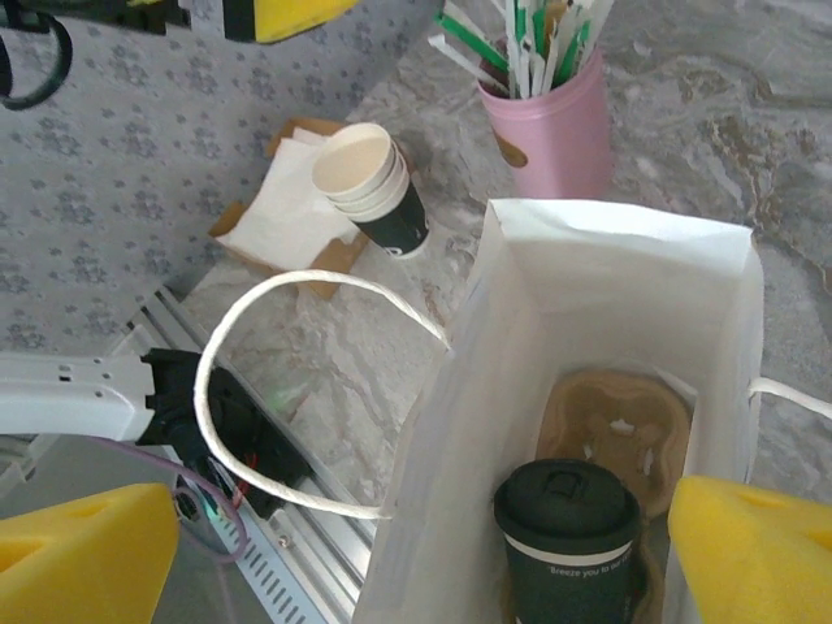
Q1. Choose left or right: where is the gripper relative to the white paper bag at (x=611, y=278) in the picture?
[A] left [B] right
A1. A

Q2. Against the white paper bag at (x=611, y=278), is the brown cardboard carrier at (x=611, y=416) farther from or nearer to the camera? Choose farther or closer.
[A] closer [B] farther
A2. B

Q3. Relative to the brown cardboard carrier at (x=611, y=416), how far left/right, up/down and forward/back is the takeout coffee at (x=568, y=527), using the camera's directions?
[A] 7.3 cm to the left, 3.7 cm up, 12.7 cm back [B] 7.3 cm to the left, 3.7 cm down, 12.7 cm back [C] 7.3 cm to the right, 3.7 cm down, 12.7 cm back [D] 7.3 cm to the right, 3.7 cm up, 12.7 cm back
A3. B

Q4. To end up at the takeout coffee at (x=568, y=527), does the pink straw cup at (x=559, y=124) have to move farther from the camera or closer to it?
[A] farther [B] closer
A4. B

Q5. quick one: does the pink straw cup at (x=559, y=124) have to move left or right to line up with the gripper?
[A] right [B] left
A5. B

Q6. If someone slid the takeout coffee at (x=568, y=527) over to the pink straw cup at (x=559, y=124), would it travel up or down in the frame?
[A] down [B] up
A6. B

